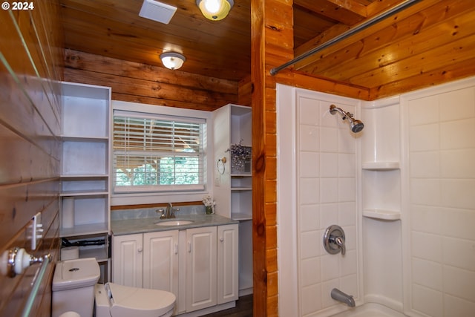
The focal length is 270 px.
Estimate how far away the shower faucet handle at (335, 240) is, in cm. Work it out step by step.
Opposite edges: (334, 224), (334, 254)
Physical size ~ 18.3 cm
Size in pixels = 254 - 224 = 30 px
Depth = focal length * physical size / size in pixels = 270 * 18.3 / 30 = 164.7 cm
